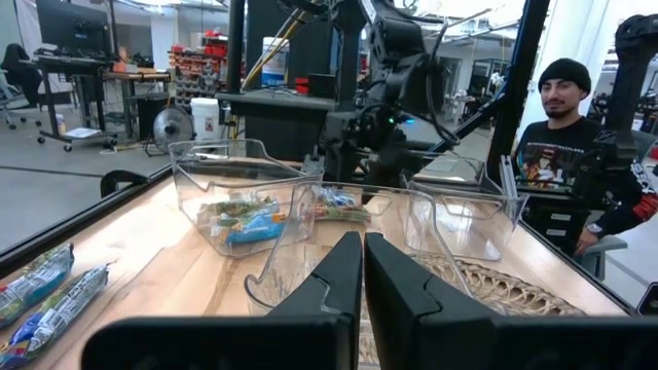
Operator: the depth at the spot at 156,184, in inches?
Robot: 26.6 in
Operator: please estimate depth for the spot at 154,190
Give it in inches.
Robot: 25.2 in
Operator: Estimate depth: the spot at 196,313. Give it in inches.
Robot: 13.8 in
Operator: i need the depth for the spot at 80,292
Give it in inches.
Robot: 12.6 in
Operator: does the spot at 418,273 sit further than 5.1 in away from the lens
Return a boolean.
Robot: false
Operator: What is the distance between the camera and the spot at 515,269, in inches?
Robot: 20.6 in
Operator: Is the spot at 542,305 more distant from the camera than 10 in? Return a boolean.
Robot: true
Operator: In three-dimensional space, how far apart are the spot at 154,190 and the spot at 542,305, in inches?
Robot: 26.4 in
